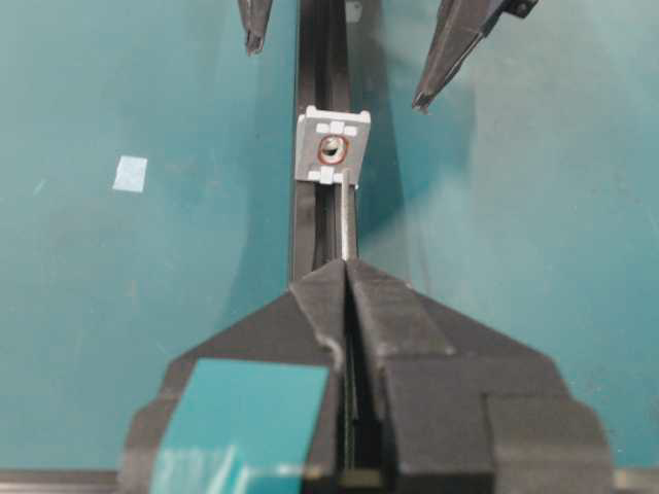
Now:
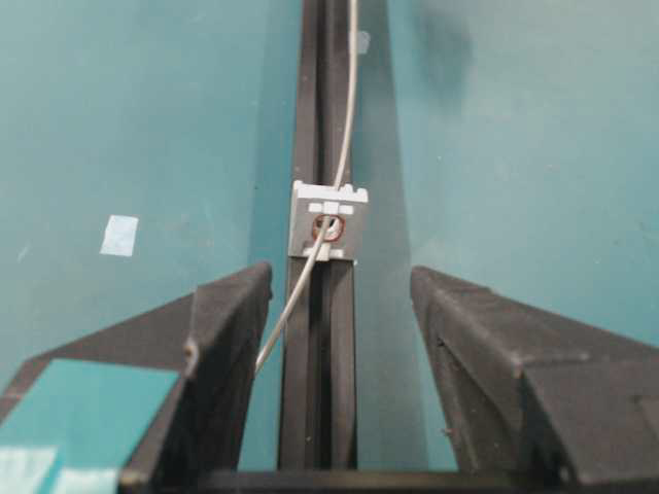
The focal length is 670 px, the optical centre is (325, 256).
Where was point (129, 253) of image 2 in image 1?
[140, 189]
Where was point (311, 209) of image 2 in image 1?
[318, 129]
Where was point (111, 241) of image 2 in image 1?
[122, 178]
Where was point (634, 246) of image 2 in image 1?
[611, 194]
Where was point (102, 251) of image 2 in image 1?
[114, 187]
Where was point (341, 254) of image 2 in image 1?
[343, 178]
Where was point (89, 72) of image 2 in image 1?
[96, 29]
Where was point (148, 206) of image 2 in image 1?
[156, 148]
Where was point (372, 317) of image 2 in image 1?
[369, 250]
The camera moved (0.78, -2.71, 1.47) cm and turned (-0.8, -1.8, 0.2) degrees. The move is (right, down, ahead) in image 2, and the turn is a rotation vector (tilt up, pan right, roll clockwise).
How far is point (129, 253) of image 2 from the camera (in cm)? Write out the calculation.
Match in image 1: (140, 189)
Lens distortion: small
Corrected for the turn = (140, 189) rotated by (0.8, 1.8, -0.2) degrees = (162, 181)
Disparity in y = 181 - 253 = -72 px
Pixels from centre = 181 - 256 = -75 px
Depth = (focal length × move down - pixels from centre × move ahead) / disparity = (670 × (-2.71) - (-75) × 1.47) / (-72) = (-1815.7 - (-110.25)) / (-72) = -1705.45 / (-72) = 23.7 cm
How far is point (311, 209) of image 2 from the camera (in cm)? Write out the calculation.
Match in image 1: (318, 129)
Lens distortion: small
Corrected for the turn = (318, 129) rotated by (0.8, 1.8, -0.2) degrees = (339, 119)
Disparity in y = 119 - 209 = -90 px
Pixels from centre = 119 - 256 = -137 px
Depth = (focal length × move down - pixels from centre × move ahead) / disparity = (670 × (-2.71) - (-137) × 1.47) / (-90) = (-1815.7 - (-201.39)) / (-90) = -1614.31 / (-90) = 17.9 cm
